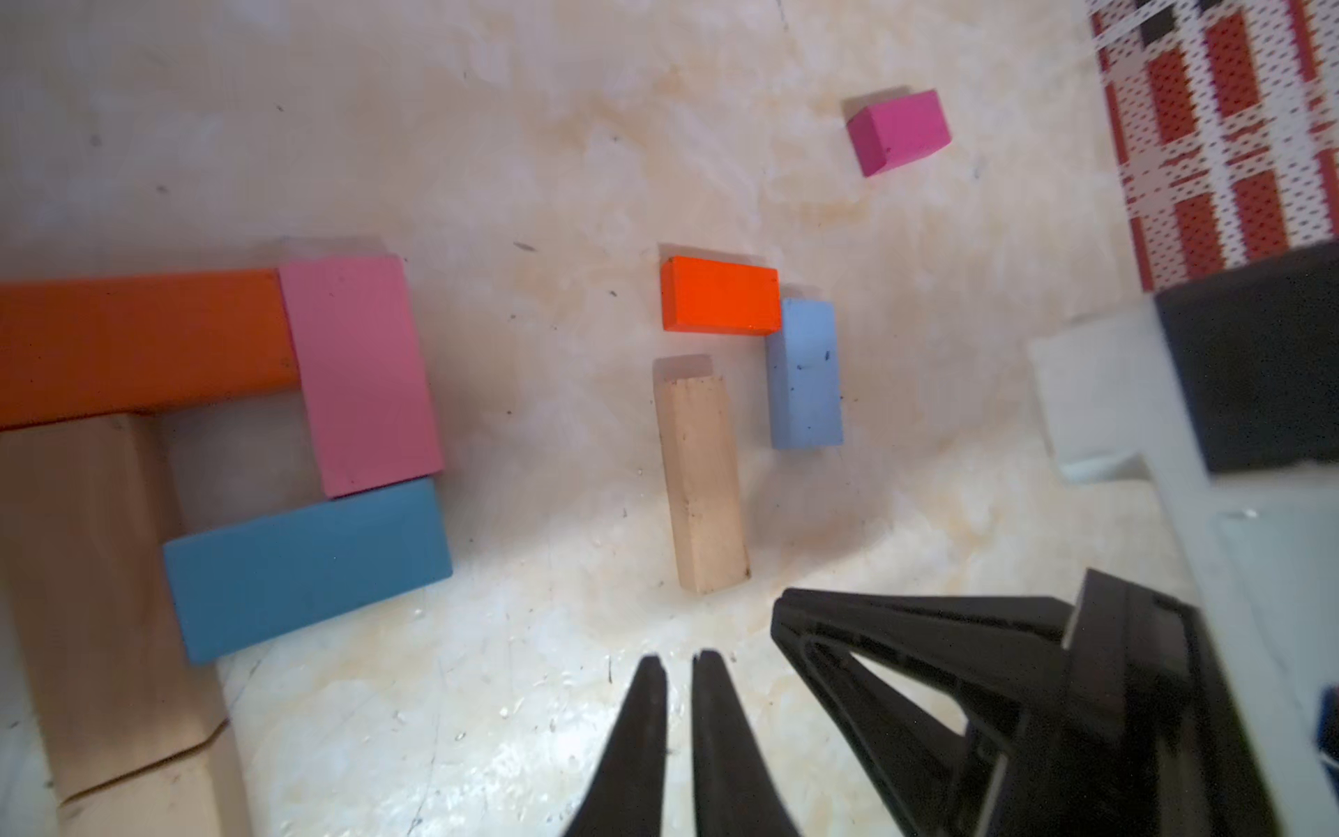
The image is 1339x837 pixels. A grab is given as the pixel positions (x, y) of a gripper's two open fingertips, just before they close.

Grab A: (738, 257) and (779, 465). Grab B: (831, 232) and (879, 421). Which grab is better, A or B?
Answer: A

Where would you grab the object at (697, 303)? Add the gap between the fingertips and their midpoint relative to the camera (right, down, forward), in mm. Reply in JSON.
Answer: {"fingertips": [[720, 251], [778, 468]], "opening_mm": 90, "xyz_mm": [31, -21, 201]}

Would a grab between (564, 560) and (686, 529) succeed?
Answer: No

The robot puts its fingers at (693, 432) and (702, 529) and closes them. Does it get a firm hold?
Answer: No

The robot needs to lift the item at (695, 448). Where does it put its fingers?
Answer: [[642, 493], [746, 470]]

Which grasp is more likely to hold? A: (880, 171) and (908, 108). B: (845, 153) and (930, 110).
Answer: B

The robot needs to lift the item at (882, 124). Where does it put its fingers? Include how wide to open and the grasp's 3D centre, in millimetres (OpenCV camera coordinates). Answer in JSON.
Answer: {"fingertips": [[878, 89], [911, 186]], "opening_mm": 51, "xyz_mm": [119, -140, 256]}

